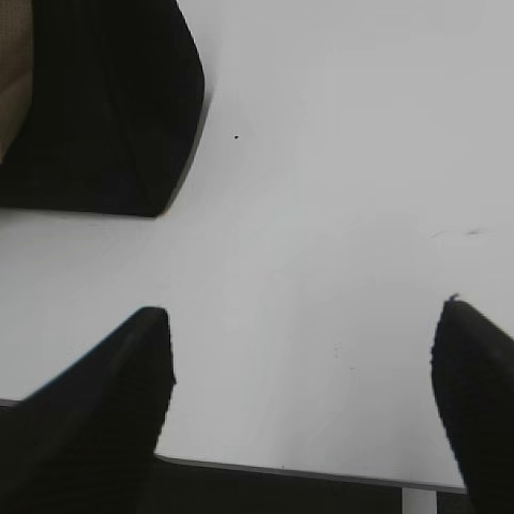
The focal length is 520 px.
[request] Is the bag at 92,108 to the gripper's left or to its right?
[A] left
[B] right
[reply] A
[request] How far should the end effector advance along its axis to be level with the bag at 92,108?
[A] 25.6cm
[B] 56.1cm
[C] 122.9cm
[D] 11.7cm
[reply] A
